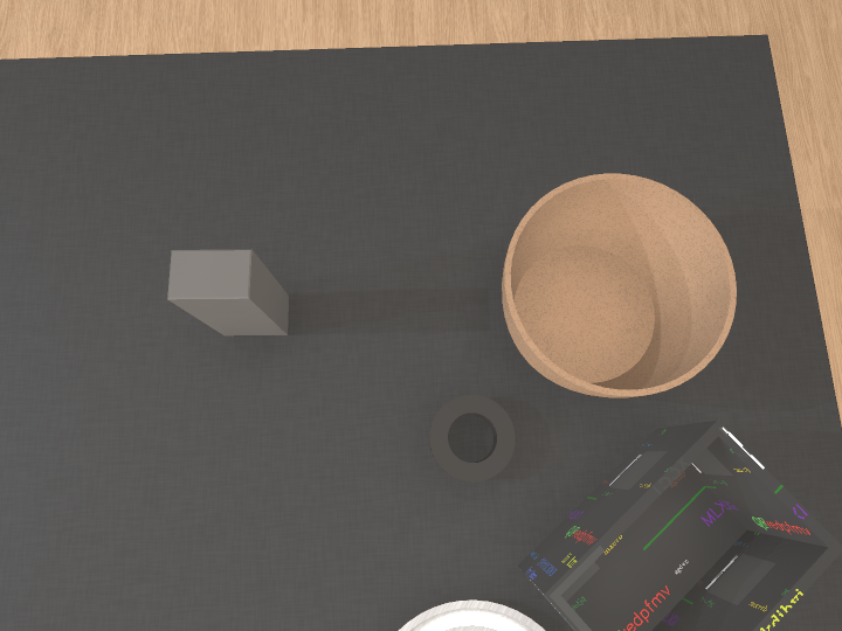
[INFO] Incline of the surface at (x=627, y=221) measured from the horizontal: 80°
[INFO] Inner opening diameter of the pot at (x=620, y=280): 12.6 centimetres
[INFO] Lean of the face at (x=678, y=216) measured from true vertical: 4°
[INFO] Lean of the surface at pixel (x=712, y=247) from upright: 4°
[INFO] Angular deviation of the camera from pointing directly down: 13°
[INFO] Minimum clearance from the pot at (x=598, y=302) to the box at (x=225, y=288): 14.1 centimetres
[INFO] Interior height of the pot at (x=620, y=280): 8.1 centimetres
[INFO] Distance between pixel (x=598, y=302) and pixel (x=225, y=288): 25.2 centimetres
